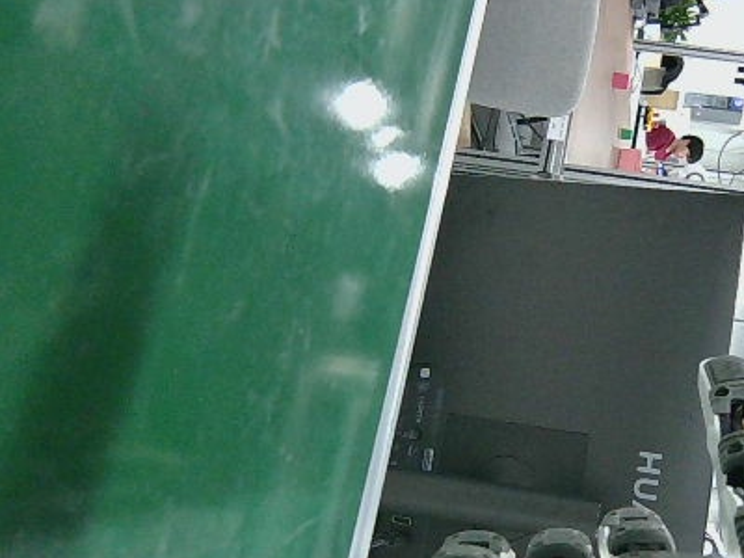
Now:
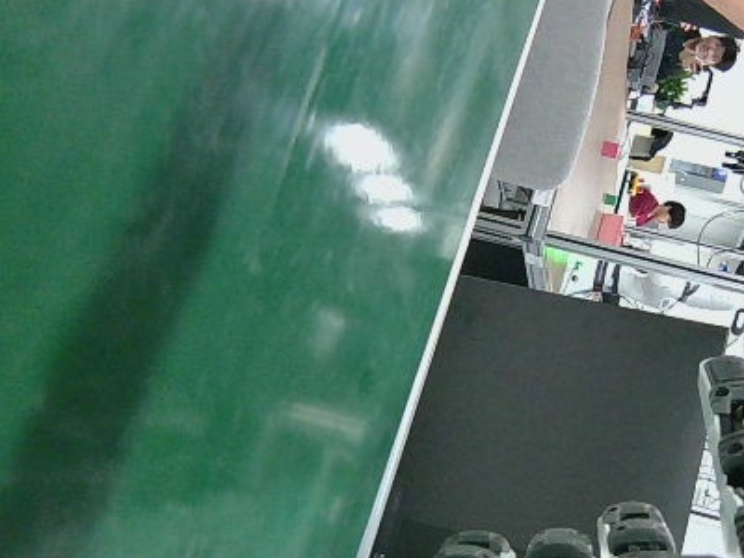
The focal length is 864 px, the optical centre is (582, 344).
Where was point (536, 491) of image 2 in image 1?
[574, 374]
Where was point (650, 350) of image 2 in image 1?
[672, 226]
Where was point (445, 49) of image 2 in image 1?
out of view
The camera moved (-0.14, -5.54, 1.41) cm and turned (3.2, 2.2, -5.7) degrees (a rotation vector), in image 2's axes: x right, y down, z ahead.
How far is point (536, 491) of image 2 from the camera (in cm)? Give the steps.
In image 1: (574, 374)
Lens distortion: small
With the camera's turn undone = (574, 374) rotated by (-3.2, -2.2, 5.7) degrees = (535, 420)
Parallax in y = 420 - 491 = -71 px
Pixels from centre = 420 - 344 = 76 px
Depth = (focal length * move down - pixels from centre * move ahead) / parallax = (864 * (-5.54) - 76 * 1.41) / (-71) = (-4786.56 - 107.16) / (-71) = -4893.72 / (-71) = 68.9 cm
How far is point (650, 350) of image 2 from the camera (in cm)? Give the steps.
In image 1: (672, 226)
Lens distortion: small
With the camera's turn undone = (672, 226) rotated by (-3.2, -2.2, 5.7) degrees = (647, 283)
Parallax in y = 283 - 350 = -67 px
Pixels from centre = 283 - 344 = -61 px
Depth = (focal length * move down - pixels from centre * move ahead) / parallax = (864 * (-5.54) - (-61) * 1.41) / (-67) = (-4786.56 - (-86.01)) / (-67) = -4700.55 / (-67) = 70.2 cm
